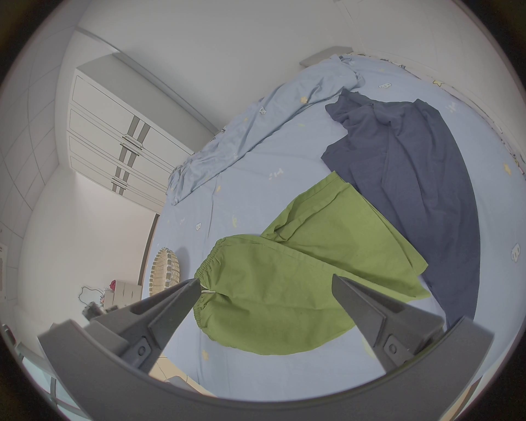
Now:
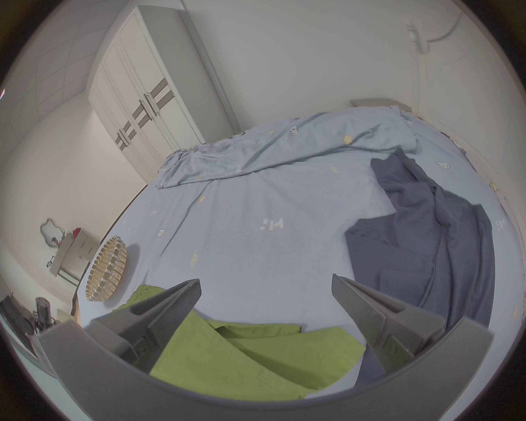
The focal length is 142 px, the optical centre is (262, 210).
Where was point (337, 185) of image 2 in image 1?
[307, 133]
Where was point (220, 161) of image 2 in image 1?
[218, 156]
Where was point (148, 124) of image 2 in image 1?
[137, 160]
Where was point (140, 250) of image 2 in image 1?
[187, 248]
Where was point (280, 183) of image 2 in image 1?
[270, 150]
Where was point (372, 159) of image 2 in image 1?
[326, 106]
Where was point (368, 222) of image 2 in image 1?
[333, 146]
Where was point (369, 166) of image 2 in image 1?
[325, 111]
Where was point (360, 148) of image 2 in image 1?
[316, 102]
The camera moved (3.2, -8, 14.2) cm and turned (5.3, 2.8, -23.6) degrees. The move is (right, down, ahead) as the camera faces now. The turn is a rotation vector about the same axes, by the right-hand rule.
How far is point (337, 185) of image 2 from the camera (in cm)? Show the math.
Match in image 1: (307, 133)
Lens distortion: too large to triangulate
Depth ≈ 31.3 cm
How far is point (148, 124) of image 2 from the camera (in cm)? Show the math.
Match in image 1: (137, 160)
Lens distortion: too large to triangulate
Depth ≈ 101.8 cm
